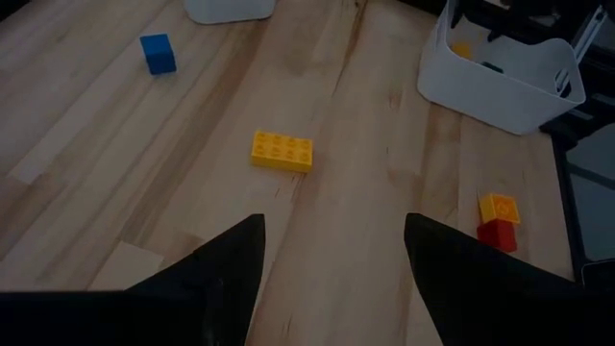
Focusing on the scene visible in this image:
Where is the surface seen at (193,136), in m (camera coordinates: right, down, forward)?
(-0.126, -0.043, 0.336)

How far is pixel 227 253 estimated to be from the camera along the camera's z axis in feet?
0.246

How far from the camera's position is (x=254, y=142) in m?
0.327

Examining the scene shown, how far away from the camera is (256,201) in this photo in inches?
12.48

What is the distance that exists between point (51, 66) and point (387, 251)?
1.365 feet

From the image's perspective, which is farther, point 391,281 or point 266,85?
point 266,85

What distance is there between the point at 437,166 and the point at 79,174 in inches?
15.40

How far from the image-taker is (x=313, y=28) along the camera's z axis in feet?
1.518

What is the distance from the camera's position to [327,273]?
299mm

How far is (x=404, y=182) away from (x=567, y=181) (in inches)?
10.02

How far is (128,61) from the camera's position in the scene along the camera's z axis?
14.32 inches

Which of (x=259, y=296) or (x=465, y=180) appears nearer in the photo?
(x=259, y=296)

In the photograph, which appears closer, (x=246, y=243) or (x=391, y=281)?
(x=246, y=243)

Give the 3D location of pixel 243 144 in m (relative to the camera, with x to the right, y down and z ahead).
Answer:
(-0.073, -0.035, 0.345)

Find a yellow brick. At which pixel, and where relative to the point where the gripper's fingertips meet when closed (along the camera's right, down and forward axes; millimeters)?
(282, 152), offset (-39, -44, 219)

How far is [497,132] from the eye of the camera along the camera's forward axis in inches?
17.44

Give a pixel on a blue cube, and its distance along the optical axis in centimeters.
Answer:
(158, 53), 34.3 centimeters

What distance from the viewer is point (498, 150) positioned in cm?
42.7

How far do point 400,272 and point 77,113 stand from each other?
1.215ft
